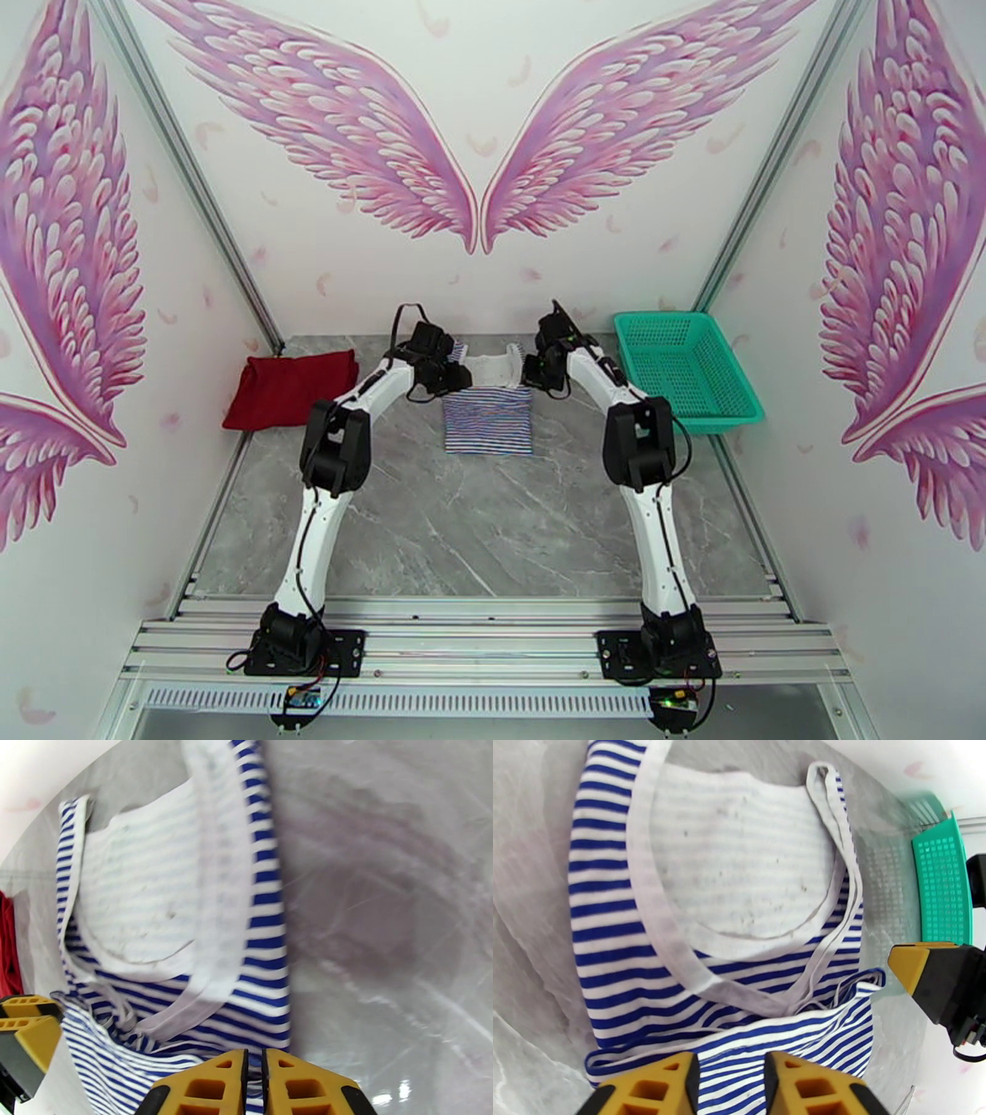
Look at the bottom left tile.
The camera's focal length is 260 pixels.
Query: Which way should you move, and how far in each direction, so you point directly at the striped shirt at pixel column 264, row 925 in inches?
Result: The offset is 0.1 inches to the right and 1.4 inches up.
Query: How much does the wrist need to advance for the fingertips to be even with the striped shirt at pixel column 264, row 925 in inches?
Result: Roughly 1.6 inches ahead of the tips.
